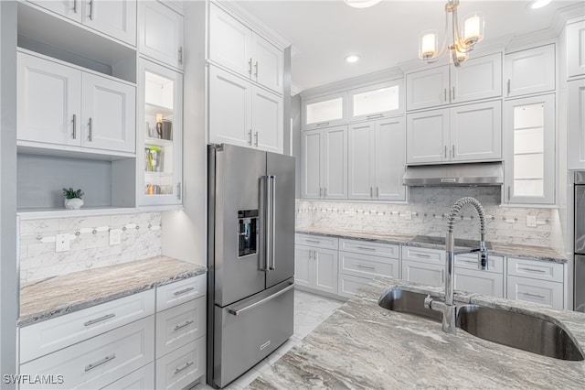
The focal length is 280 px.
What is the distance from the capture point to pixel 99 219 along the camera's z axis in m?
2.12

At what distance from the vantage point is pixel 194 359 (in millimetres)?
2051

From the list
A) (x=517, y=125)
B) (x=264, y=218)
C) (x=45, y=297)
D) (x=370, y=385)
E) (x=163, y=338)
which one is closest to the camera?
(x=370, y=385)

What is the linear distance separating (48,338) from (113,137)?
3.91 feet

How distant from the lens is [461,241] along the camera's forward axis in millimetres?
3348

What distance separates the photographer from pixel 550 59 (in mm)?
2695

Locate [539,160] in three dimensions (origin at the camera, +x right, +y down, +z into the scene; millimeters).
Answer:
(2405, -333, 2750)

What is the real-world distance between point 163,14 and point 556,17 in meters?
3.31

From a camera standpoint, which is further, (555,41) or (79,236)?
(555,41)

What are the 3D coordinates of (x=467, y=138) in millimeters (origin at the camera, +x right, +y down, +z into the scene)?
(1900, -610, 3068)

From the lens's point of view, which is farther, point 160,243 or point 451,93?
point 451,93

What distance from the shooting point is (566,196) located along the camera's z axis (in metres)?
2.45

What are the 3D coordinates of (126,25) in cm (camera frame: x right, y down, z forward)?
(-113, -116, 193)

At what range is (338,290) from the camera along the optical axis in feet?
12.3

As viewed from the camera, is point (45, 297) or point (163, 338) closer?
point (45, 297)

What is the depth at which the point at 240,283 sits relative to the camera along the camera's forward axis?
217cm

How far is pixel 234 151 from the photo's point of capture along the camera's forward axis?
6.88 ft

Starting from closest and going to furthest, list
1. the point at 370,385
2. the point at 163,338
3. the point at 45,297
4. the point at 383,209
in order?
the point at 370,385 → the point at 45,297 → the point at 163,338 → the point at 383,209

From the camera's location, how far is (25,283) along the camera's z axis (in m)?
1.76

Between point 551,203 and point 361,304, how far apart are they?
2488 mm

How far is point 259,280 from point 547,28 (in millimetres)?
3517

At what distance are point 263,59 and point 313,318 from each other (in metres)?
2.83

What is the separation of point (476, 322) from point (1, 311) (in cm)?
222
